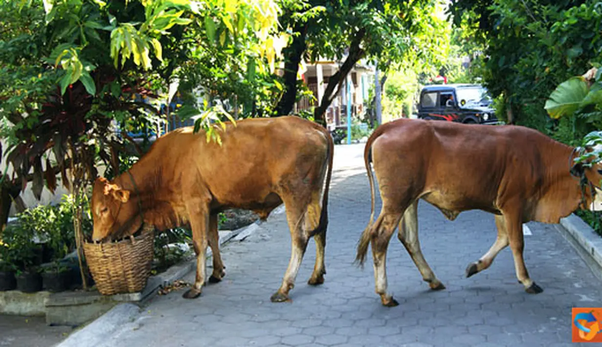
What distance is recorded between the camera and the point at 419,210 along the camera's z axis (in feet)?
39.7

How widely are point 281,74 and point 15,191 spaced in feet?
23.3

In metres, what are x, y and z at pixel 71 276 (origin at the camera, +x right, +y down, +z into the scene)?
(-2.28, 1.03, 7.47)

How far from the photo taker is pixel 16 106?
6.18 meters

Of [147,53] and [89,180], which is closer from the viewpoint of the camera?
[147,53]

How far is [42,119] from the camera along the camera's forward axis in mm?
6855

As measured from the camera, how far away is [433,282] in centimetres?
712

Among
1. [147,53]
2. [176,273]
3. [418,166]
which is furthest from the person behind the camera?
[176,273]

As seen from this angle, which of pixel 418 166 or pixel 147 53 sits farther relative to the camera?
pixel 418 166

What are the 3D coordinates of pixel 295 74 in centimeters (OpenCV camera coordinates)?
(-9, -163, 1234)

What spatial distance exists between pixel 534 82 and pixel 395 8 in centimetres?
374

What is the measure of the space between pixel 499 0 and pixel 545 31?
111cm

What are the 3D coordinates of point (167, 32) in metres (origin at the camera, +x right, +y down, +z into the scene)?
(-1.05, -1.11, 5.91)

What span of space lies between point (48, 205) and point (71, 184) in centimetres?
105

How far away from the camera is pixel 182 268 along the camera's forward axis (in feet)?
26.9

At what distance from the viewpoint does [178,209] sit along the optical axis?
7668 mm

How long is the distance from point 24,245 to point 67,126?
151cm

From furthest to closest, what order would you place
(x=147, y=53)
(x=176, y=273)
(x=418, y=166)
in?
(x=176, y=273) → (x=418, y=166) → (x=147, y=53)

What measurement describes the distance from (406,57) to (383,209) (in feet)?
33.8

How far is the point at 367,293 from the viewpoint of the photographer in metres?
7.15

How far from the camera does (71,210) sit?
8094mm

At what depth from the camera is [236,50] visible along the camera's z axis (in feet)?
22.9
